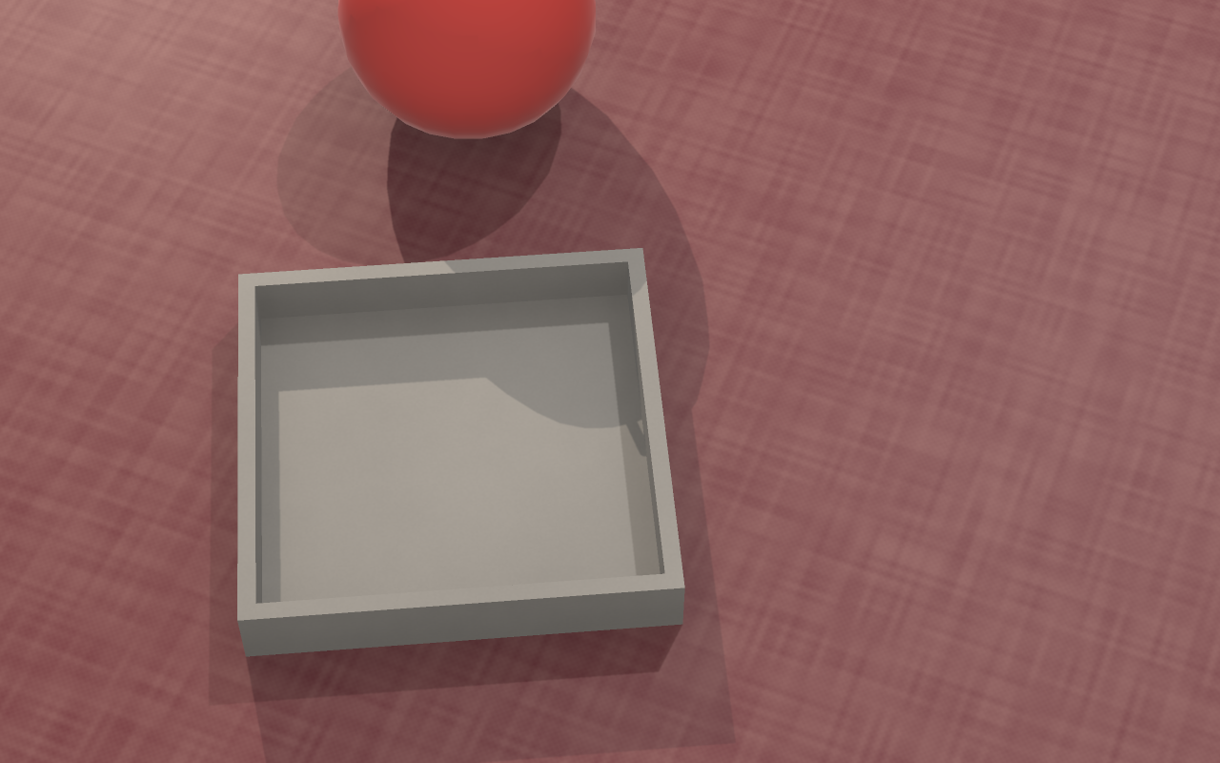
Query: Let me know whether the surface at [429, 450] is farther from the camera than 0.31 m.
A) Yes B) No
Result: A
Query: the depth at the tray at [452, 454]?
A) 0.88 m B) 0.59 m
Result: B
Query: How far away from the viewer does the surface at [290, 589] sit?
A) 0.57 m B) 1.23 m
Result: A
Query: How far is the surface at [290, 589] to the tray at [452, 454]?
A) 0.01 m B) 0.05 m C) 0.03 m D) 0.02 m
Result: B
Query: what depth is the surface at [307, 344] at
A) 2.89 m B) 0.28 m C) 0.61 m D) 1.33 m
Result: C
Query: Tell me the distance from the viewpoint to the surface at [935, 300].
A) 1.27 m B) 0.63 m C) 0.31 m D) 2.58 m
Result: B
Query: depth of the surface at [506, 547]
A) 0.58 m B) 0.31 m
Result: A
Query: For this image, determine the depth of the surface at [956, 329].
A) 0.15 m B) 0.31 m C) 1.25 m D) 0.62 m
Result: D
